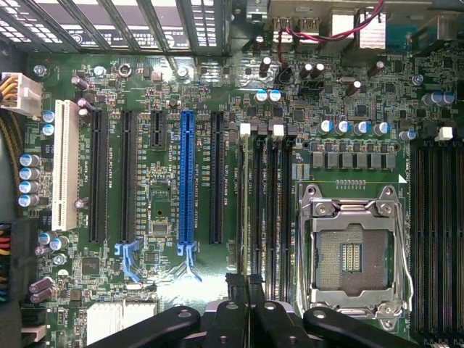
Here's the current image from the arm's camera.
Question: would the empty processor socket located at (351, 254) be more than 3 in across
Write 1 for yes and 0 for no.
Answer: 0

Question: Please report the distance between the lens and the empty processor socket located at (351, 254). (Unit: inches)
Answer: 7.9

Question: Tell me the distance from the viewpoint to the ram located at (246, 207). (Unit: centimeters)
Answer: 19.7

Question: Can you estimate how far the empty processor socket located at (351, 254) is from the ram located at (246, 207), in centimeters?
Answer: 8.3

